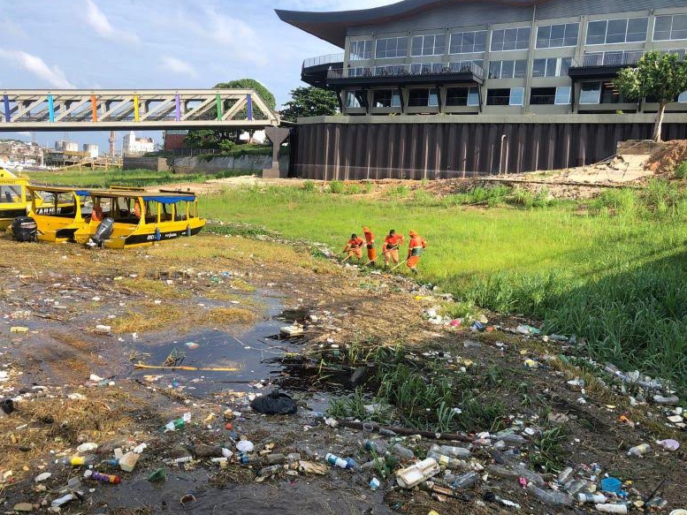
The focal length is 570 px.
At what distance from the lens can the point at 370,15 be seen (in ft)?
159

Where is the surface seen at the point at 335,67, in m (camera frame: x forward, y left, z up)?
(53.94, 0.75, 17.87)

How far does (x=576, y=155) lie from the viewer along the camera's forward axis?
3336 centimetres

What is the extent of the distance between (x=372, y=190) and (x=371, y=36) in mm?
23469

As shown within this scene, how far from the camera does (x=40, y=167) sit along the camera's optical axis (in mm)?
75143

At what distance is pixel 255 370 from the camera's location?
302 inches

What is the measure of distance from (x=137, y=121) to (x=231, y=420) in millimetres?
41485

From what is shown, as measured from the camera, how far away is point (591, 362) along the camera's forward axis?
8665mm

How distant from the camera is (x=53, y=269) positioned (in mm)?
13044

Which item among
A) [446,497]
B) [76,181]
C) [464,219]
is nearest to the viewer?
[446,497]

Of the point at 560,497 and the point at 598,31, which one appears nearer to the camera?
the point at 560,497

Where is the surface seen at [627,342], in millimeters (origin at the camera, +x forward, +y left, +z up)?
(9356, -4627, -1384)

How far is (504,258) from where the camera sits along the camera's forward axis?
14.8 m

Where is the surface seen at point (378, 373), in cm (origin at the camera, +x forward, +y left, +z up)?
(775, -48, -157)

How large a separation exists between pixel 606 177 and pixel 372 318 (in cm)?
2084

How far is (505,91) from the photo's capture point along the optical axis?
4466 cm

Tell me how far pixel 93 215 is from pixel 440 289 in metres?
10.4

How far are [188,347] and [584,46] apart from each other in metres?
42.0

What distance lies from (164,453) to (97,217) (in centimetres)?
1327

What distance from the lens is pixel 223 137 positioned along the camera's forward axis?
5975 centimetres

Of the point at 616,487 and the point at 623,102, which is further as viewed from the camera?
the point at 623,102

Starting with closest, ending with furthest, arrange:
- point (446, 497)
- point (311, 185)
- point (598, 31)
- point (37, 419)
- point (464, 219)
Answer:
1. point (446, 497)
2. point (37, 419)
3. point (464, 219)
4. point (311, 185)
5. point (598, 31)

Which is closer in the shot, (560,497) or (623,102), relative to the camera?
(560,497)
